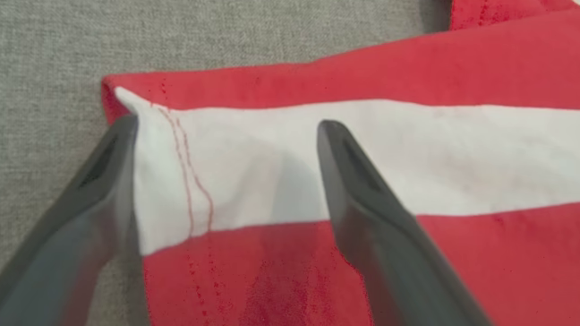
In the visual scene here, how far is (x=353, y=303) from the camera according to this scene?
0.400ft

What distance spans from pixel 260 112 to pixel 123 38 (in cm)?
4.7

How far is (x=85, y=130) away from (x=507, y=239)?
0.409 ft

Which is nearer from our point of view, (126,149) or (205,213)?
(126,149)

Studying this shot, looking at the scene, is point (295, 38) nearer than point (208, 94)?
No

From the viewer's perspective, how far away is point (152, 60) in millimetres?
124

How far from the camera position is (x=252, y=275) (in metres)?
0.114

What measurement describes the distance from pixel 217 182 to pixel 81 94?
0.148 ft

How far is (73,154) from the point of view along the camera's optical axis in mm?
110

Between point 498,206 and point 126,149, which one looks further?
point 498,206

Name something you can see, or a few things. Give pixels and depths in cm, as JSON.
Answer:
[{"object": "garment", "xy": [448, 159], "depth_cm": 14.0}]

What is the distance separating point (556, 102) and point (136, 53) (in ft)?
0.473

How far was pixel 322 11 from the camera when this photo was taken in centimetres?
15.9

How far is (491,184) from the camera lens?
14.3 centimetres

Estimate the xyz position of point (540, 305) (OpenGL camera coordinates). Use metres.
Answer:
(0.068, -0.039, -0.137)

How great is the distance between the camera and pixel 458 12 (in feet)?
0.553

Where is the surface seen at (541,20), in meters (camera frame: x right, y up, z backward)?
(0.095, 0.054, -0.175)

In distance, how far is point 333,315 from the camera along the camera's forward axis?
0.120m
